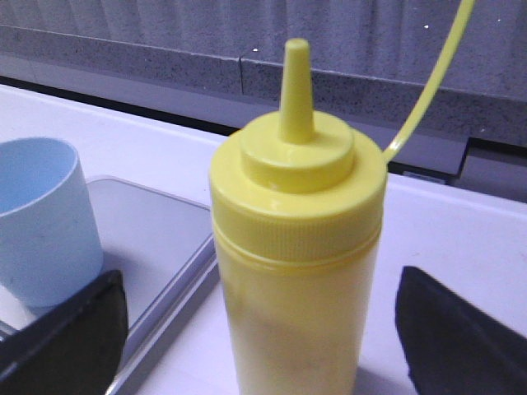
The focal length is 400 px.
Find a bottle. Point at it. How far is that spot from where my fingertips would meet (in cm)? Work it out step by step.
Where the fingertips would meet: pixel (271, 299), depth ≈ 11.7 cm
Bottle: pixel (296, 248), depth ≈ 12.9 cm
Forward = object depth - fingertip depth = 12.9 - 11.7 = 1.2 cm
Right of the fingertips ≈ 0.8 cm
Down from the fingertips ≈ -1.3 cm
Distance = sqrt(forward^2 + right^2 + down^2) = sqrt(1.2^2 + 0.8^2 + (-1.3)^2) = 1.9 cm
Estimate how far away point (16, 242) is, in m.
0.20
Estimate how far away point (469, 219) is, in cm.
34.9
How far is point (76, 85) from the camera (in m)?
0.57
